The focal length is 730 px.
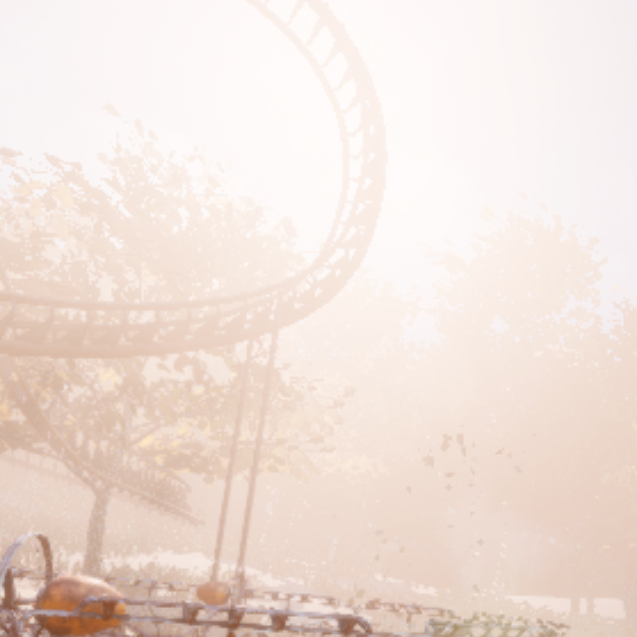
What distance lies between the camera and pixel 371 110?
2515 centimetres

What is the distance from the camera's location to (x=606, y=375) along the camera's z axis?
68257mm

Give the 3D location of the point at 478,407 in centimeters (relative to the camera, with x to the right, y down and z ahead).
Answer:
(1495, 837, 6561)

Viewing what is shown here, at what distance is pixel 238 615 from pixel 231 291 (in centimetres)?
2930

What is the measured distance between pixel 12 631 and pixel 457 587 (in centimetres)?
7250

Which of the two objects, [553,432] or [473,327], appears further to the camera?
[473,327]

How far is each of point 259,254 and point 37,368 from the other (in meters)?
9.41

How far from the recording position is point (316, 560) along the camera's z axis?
67.6m

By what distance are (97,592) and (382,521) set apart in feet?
213

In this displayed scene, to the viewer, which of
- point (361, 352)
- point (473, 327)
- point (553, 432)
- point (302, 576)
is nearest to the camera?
point (302, 576)

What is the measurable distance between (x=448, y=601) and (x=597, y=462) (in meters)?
22.3

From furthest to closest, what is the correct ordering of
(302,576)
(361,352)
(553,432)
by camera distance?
(361,352)
(553,432)
(302,576)

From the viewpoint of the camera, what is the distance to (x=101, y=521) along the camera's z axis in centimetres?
3103

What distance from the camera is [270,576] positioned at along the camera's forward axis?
181ft

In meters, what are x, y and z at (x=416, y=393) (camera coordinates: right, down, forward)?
(9.39, 7.23, 67.05)

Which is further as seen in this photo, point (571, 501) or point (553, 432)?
point (553, 432)

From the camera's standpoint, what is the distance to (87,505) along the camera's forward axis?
78.3m

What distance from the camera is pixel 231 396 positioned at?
3015cm

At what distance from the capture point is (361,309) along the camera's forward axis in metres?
69.0

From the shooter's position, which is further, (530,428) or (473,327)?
(473,327)

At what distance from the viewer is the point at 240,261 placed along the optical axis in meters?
33.4

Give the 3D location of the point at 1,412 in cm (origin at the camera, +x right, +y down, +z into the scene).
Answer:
(-1129, 382, 2962)

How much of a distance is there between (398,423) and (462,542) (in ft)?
53.0
